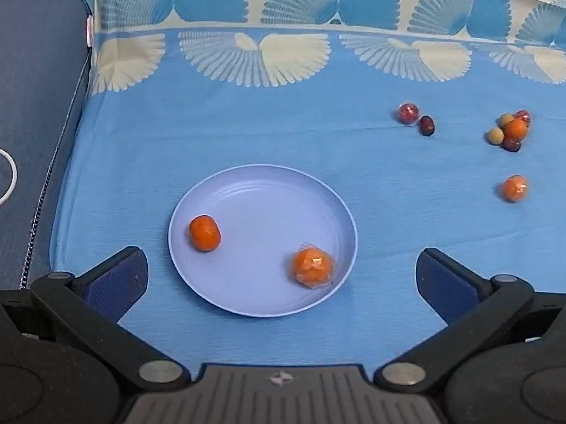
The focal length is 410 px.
- In a horizontally flipped copy of this photo, which side of the red fruit seen at (409, 112) would the small orange seen at (202, 227) be on: left or right?
- Right
- Someone told to hand over the right one of the small orange seen at (202, 227) and the red fruit seen at (409, 112), as seen in this photo, gives the small orange seen at (202, 227). Was that wrong?
- Yes
- Which direction of camera yaw, left or right, would take the blue cloth seen at (14, 79) farther from the middle of the image?
- Right
- If the photo were rotated 90 degrees clockwise, which would be further left: the small orange seen at (202, 227) or the red fruit seen at (409, 112)?
- The small orange
